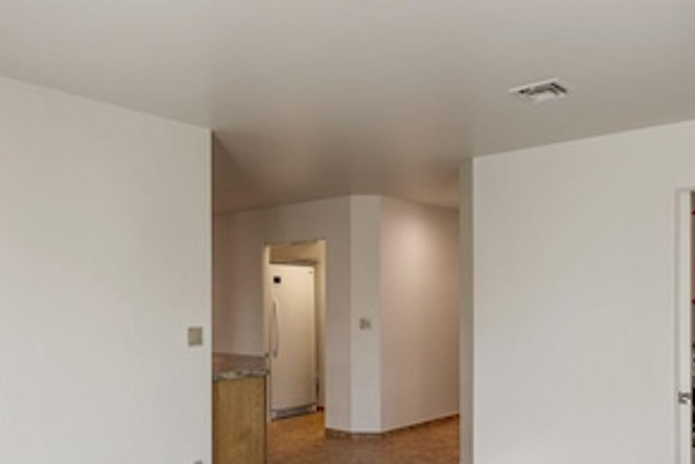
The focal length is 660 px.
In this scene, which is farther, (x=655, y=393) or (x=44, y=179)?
(x=655, y=393)

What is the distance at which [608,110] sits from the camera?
411cm

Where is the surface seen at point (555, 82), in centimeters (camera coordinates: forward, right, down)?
(359, 103, -73)

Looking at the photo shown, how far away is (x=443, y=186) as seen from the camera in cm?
654

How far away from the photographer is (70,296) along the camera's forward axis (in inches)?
135

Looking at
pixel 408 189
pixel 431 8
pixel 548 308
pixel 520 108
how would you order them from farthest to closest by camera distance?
pixel 408 189
pixel 548 308
pixel 520 108
pixel 431 8

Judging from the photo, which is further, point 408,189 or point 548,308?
point 408,189

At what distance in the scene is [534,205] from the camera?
4.97 meters

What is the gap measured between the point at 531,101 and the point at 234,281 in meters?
4.93

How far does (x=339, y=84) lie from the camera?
3.46 meters

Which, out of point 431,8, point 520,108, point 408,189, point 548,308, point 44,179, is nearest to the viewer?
point 431,8

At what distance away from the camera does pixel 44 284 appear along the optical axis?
331cm

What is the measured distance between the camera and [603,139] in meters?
4.70

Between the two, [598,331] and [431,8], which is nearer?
[431,8]

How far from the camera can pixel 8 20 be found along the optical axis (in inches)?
104

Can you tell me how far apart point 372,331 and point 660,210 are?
122 inches

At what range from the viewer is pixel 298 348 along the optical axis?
828 centimetres

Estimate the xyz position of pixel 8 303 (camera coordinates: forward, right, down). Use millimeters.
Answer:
(3148, -1719, 366)

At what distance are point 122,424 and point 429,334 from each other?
175 inches

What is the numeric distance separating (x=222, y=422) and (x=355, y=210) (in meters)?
3.11

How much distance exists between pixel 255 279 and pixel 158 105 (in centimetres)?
416

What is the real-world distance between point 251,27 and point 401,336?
15.6 ft

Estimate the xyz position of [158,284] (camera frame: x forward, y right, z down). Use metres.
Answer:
(3.91, -1.17, 0.33)
